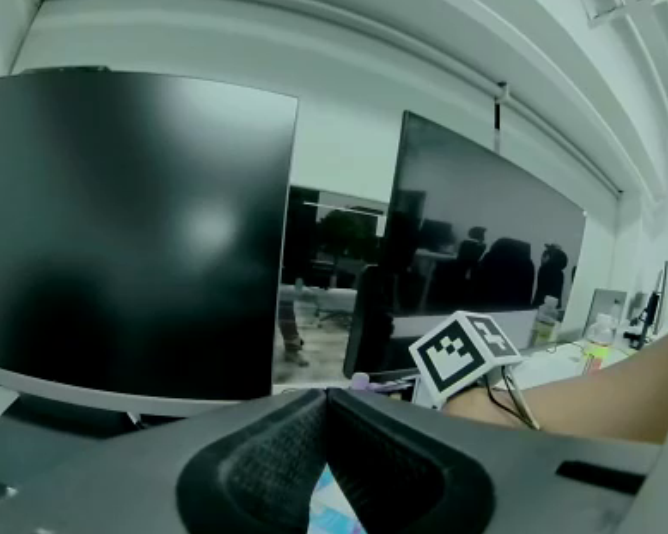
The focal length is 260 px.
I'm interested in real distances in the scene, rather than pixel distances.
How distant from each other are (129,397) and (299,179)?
2.064 feet

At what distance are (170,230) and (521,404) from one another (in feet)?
1.154

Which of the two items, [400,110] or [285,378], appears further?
[400,110]

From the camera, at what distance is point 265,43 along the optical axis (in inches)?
23.61

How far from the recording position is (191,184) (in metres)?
0.211

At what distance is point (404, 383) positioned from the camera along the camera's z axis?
261mm

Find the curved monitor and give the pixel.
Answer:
[479,232]

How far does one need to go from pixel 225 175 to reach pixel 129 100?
5.06 inches

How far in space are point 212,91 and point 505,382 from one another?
0.405m

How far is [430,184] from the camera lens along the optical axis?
32.8 cm

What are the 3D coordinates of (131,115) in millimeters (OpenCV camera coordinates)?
(-191, -143, 185)

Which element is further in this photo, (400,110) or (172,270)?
(400,110)

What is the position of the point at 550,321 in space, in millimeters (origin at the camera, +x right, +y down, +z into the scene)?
(547, 140, 545)

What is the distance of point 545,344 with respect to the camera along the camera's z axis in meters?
0.563

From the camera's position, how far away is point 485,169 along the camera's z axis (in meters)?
0.359

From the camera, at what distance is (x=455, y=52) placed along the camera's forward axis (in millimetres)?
753

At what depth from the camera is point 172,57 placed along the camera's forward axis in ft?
1.715

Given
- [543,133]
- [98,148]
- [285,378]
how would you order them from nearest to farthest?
[98,148], [285,378], [543,133]
